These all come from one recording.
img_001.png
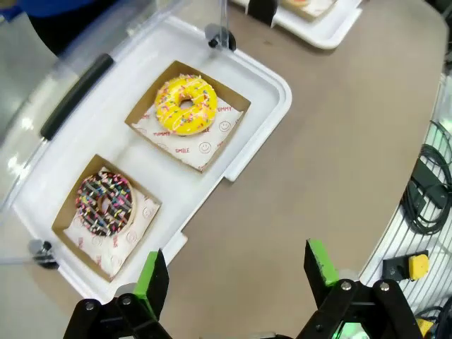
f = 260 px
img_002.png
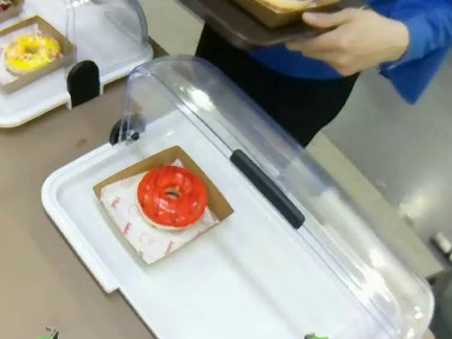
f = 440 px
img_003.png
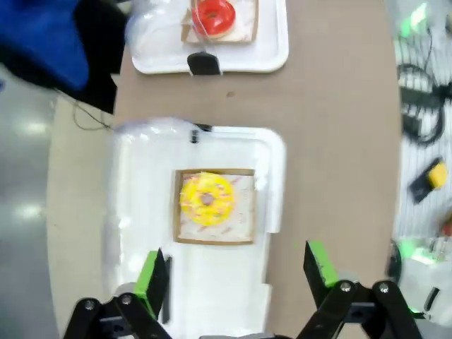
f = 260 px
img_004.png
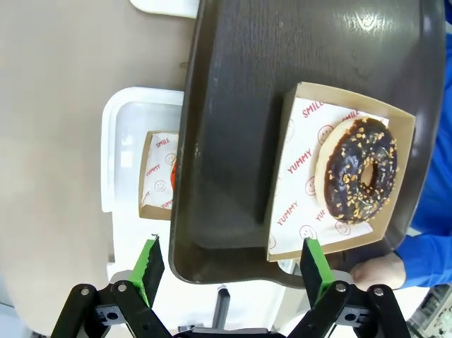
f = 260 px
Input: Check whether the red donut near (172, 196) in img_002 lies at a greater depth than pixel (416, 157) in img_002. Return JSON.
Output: {"result": false}
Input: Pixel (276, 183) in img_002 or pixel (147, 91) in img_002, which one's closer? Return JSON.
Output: {"result": "pixel (276, 183) in img_002"}
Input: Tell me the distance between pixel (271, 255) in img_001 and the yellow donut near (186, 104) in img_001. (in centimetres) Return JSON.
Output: {"result_cm": 26.0}
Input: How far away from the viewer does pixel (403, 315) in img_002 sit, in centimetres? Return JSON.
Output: {"result_cm": 38.8}
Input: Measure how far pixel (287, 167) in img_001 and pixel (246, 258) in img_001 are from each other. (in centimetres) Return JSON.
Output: {"result_cm": 14.8}
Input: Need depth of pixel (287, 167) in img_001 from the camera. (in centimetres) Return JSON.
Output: {"result_cm": 37.9}
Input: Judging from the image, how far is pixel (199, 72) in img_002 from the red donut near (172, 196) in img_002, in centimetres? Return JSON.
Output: {"result_cm": 16.4}
